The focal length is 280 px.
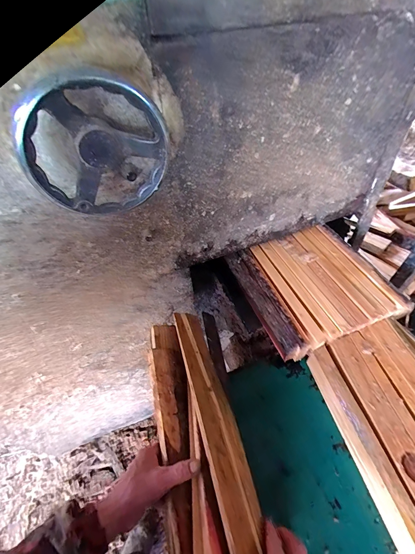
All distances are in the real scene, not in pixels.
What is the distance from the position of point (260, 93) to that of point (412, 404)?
52.5 centimetres

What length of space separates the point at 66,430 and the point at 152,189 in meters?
0.959

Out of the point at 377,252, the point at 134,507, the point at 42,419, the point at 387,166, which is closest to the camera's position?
the point at 134,507

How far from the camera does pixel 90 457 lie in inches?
43.37

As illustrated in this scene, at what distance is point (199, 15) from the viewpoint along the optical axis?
30.7 centimetres

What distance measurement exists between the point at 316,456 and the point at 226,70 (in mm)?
594

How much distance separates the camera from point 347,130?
1.592 feet

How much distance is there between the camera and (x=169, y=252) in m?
0.542

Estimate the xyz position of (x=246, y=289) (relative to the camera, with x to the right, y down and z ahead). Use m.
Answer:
(0.089, 0.029, 0.632)

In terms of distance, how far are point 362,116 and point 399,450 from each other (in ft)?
1.755

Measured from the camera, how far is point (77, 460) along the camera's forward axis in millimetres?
1098

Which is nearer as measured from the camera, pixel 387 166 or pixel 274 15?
pixel 274 15

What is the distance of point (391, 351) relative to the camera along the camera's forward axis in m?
0.493

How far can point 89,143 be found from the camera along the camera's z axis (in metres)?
0.318

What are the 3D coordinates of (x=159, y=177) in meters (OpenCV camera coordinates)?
(-0.064, -0.132, 0.367)

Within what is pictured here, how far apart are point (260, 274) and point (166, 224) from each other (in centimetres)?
22.9

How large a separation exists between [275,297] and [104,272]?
33.6cm

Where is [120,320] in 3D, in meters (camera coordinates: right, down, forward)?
(-0.200, 0.100, 0.633)

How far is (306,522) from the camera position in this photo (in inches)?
16.17

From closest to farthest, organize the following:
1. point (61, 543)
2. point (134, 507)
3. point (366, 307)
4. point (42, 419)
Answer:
point (61, 543), point (134, 507), point (366, 307), point (42, 419)

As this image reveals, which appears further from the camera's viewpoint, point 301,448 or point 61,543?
point 301,448

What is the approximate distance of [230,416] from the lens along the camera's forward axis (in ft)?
1.466
